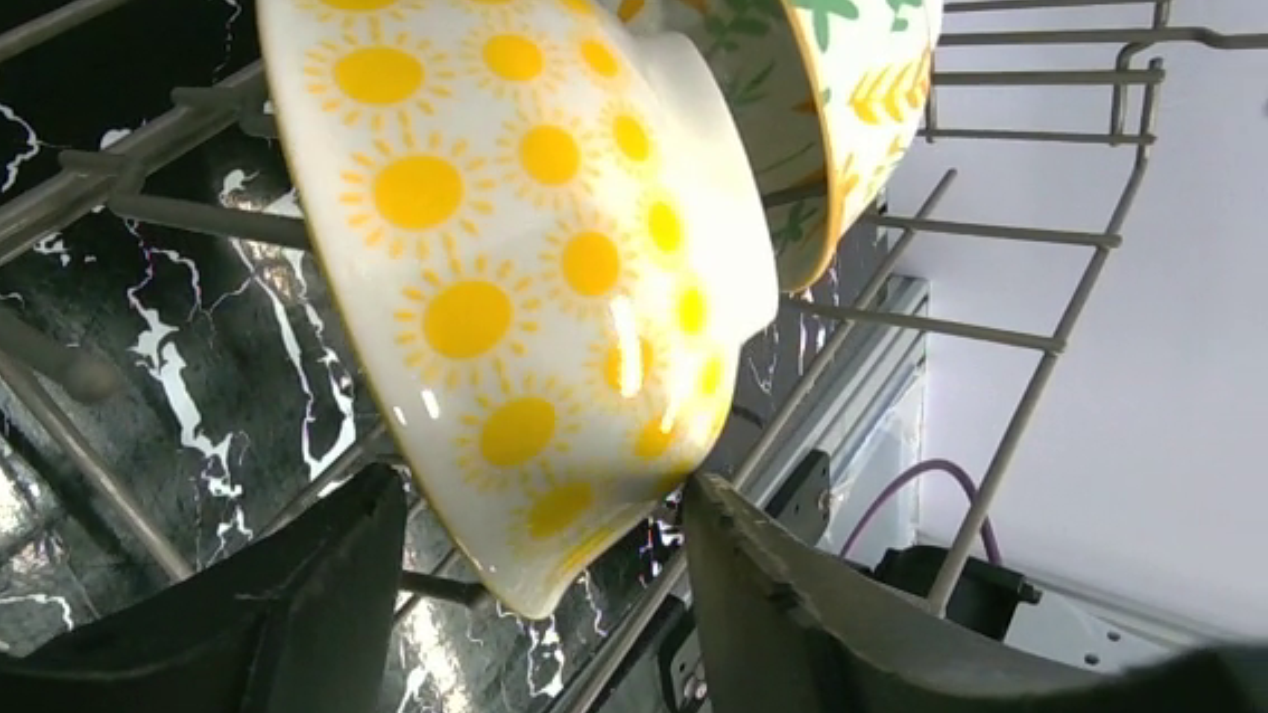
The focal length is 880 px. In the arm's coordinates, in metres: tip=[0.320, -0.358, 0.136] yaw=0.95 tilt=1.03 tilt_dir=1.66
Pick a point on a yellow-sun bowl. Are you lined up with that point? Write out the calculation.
Yellow-sun bowl: at (513, 258)
Where the gripper would land if lowered vertically: (546, 487)
Gap right in the picture ≈ -0.029 m
Gap up in the picture ≈ 0.044 m
Picture right, in the arm's axes = (cos(yaw), sin(yaw)) = (cos(0.95), sin(0.95)) = (0.582, 0.813)
Picture up, in the arm's axes = (-sin(yaw), cos(yaw)) = (-0.813, 0.582)
Move = gap right · picture right + gap up · picture up = -0.029 · (0.582, 0.813) + 0.044 · (-0.813, 0.582) = (-0.053, 0.002) m
New position = tip + move = (0.320, -0.358) + (-0.053, 0.002) = (0.267, -0.356) m
Length of the move = √((-0.053)² + 0.002²) = 0.053 m
Lined up (within 0.02 m)? 0.053 ≥ 0.02, so no
